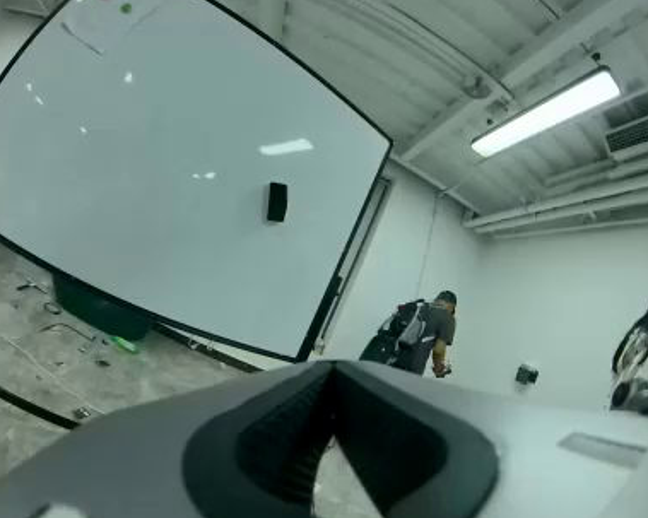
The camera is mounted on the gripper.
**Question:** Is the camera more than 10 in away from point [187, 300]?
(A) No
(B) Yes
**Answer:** B

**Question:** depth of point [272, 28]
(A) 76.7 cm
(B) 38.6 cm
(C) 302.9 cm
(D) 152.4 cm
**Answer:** D

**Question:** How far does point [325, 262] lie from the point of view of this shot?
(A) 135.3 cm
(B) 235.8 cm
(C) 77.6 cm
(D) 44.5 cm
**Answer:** C

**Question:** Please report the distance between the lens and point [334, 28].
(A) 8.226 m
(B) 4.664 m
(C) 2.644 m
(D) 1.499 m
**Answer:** D

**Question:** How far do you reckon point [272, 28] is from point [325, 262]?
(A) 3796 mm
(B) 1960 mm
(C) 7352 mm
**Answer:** B

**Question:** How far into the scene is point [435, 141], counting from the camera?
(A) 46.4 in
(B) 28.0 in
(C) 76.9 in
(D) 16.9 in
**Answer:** C

